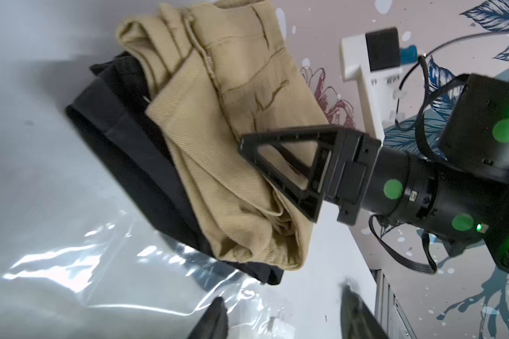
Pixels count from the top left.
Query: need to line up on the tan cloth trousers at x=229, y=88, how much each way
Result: 5.0 cm left and 3.6 cm up in the end effector's frame.
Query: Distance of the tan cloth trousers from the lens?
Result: The depth is 23.2 cm.
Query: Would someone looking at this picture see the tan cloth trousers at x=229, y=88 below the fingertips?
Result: No.
